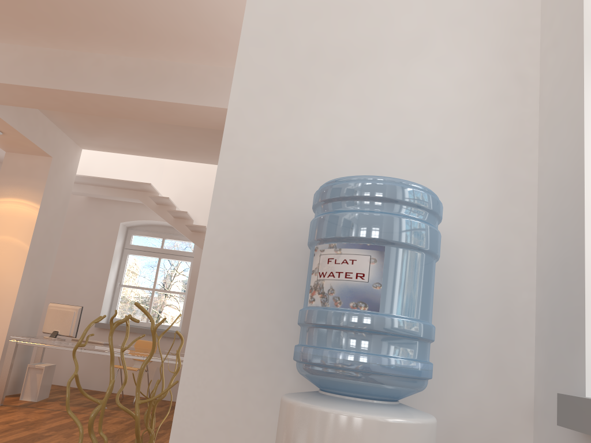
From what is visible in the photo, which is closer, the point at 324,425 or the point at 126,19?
the point at 324,425

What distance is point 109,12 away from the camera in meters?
4.05

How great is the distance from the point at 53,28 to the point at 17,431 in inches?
138

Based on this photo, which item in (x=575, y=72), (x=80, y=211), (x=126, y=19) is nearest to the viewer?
(x=575, y=72)

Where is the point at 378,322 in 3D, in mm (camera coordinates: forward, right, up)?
(1243, 201, -245)

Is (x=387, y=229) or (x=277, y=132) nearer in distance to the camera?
(x=387, y=229)

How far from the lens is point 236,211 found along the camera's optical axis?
1.77 metres

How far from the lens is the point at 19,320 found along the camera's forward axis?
633 centimetres

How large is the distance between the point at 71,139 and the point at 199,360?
6.29 m

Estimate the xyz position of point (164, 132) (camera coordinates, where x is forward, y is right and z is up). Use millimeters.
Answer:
(6369, -1634, 1110)

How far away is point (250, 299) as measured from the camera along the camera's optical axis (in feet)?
5.58

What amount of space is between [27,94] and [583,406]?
5.10m

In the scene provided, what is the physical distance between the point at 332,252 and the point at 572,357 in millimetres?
732

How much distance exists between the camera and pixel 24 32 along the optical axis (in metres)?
4.51

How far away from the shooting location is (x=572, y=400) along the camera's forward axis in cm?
126

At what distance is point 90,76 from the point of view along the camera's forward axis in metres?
4.64

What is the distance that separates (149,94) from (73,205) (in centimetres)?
465

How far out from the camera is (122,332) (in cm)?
798

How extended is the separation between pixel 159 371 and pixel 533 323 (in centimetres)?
706

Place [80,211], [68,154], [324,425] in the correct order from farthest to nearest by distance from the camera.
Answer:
[80,211] → [68,154] → [324,425]

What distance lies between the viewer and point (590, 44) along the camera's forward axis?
5.15 feet

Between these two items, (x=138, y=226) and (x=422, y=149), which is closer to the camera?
(x=422, y=149)

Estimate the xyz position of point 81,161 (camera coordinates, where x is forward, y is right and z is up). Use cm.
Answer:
(867, -363, 101)
